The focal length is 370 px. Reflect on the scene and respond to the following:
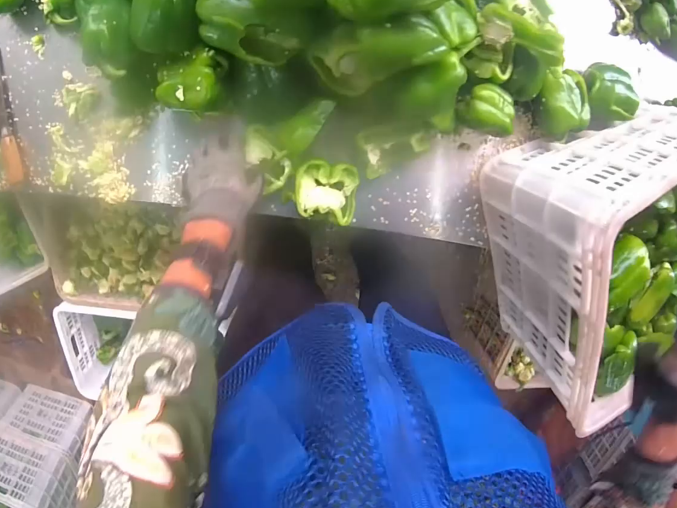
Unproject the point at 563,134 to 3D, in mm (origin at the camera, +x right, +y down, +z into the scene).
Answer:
(368, -187, 493)

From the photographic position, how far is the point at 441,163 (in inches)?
20.82

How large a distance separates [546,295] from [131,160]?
61.3 cm

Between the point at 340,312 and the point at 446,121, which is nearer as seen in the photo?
the point at 340,312

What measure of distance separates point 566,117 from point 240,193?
1.600 feet

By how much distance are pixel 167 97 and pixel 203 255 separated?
219 millimetres

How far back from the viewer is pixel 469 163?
538 millimetres

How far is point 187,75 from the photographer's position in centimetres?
38.5

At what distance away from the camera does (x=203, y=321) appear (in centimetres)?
32.0

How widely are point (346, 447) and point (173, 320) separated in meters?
0.191

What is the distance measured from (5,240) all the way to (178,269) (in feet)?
2.962

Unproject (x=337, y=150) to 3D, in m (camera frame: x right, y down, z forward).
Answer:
(0.002, -0.156, 0.547)

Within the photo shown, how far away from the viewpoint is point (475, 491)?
18.3 cm

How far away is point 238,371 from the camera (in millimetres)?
375

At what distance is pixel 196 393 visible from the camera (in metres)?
0.278

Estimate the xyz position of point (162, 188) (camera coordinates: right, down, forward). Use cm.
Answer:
(-25.1, -9.7, 48.7)

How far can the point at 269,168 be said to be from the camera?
47.5cm

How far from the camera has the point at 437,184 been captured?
1.773ft

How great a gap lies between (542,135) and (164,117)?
58.5 centimetres
